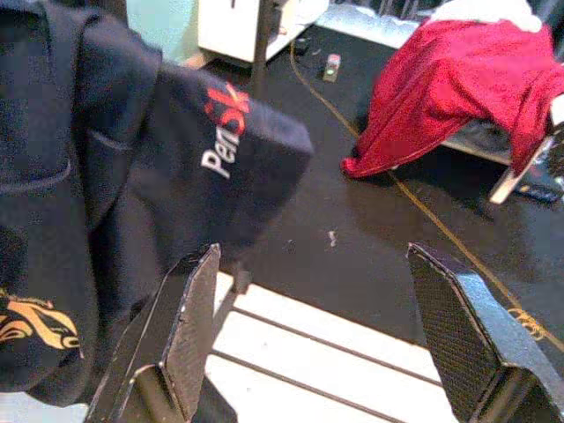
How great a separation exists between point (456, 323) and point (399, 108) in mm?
1282

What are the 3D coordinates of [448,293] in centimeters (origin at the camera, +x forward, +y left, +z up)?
(8.3, -3.9, -2.0)

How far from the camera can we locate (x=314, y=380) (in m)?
0.847

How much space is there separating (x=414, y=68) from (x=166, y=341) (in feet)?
4.900

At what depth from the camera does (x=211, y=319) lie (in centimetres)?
9.7

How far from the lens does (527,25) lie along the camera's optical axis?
4.625 feet

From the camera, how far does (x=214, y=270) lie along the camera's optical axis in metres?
0.101

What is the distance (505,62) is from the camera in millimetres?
1199

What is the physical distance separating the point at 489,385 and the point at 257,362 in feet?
2.811

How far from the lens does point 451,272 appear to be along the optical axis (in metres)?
0.084

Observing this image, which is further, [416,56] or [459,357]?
[416,56]

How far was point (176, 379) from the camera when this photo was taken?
7.2 centimetres

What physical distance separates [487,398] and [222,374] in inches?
33.39

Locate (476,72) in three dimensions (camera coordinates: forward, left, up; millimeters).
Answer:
(1140, -624, 438)

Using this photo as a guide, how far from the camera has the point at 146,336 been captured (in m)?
0.071

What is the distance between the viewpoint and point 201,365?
0.279ft

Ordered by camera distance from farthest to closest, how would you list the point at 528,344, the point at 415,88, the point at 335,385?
the point at 415,88
the point at 335,385
the point at 528,344

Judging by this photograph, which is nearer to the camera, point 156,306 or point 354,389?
point 156,306

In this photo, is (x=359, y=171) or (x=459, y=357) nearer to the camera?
(x=459, y=357)

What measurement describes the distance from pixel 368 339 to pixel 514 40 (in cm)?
120.0

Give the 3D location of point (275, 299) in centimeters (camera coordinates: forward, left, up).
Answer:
(97.0, 1.8, -24.5)

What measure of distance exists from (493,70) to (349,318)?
92.3 cm

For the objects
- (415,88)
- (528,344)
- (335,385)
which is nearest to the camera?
(528,344)
